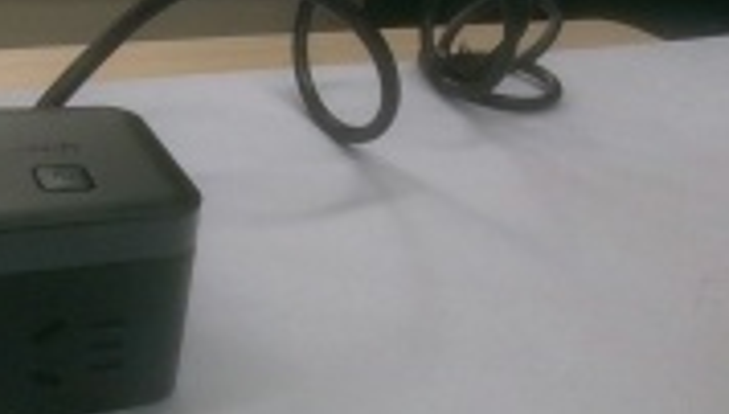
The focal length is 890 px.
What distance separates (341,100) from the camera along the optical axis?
42.9 centimetres

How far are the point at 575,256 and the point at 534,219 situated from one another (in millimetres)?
27

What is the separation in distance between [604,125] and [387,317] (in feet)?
0.773

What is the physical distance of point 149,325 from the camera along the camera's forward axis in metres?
0.205

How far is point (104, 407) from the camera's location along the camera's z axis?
21.0 cm

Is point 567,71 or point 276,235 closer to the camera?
point 276,235

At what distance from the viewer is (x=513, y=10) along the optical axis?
403 millimetres

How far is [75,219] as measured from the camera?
0.184 meters

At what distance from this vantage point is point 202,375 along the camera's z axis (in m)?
0.235

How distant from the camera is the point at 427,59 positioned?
47.3 centimetres

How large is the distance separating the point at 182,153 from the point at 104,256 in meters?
0.161

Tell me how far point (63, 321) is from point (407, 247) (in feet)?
0.499

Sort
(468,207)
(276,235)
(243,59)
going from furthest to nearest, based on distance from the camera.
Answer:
(243,59) > (468,207) > (276,235)

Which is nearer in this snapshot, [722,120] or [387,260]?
[387,260]

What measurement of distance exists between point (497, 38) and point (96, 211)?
0.441 m

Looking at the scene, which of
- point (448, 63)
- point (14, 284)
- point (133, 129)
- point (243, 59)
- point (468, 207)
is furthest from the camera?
point (243, 59)

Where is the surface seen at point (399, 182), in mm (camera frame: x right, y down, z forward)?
(13, -9, 365)

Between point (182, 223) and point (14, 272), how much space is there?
0.038 m

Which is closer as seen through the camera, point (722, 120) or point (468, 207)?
point (468, 207)

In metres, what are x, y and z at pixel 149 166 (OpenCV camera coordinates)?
(-0.052, -0.010, 0.209)

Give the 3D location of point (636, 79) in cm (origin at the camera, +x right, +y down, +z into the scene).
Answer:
(15.7, -7.3, 55.0)

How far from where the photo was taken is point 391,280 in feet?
0.975

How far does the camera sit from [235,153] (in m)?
0.356
